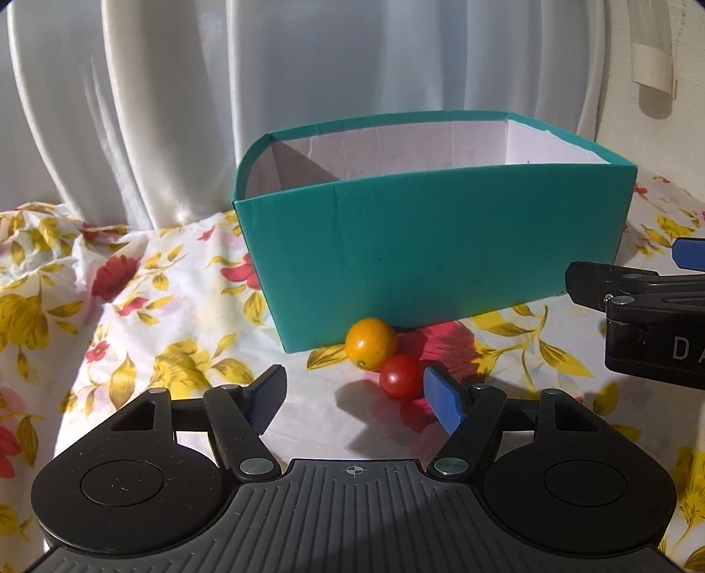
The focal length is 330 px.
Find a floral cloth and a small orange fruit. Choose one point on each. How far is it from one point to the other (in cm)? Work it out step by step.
Floral cloth: at (111, 313), depth ≈ 27.4 cm
Small orange fruit: at (370, 341), depth ≈ 18.2 cm
Offset across the image ≈ 25.9 cm
Depth offset = 27.4 - 18.2 = 9.2 cm
Straight-line distance = √(offset across the image² + depth offset²) = √(25.9² + 9.2²) = 27.5 cm
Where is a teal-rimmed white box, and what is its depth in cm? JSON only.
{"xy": [424, 217], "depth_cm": 16.7}
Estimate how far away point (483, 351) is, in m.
0.195
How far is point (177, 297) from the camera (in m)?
0.282
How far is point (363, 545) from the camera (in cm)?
4.1
